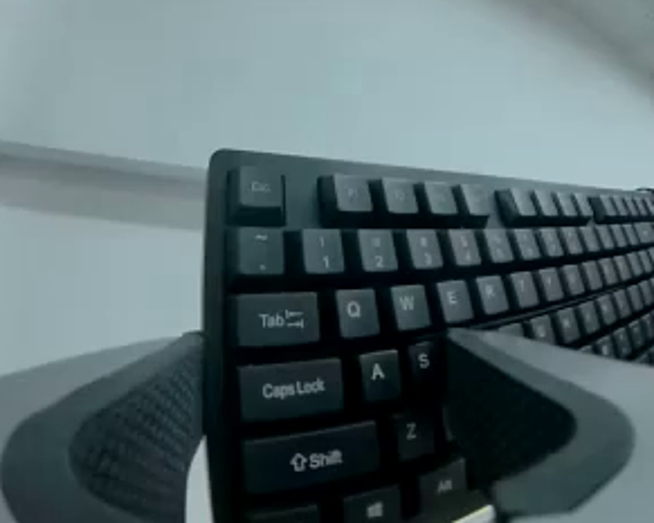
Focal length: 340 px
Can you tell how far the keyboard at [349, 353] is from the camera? ~0.112 m
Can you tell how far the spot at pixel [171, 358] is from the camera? ~0.095 m
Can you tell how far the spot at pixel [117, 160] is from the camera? ~0.753 m
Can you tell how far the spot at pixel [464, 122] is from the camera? ~1.108 m
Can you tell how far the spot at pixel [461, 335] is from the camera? ~0.109 m
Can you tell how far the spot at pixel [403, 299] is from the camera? ~0.114 m
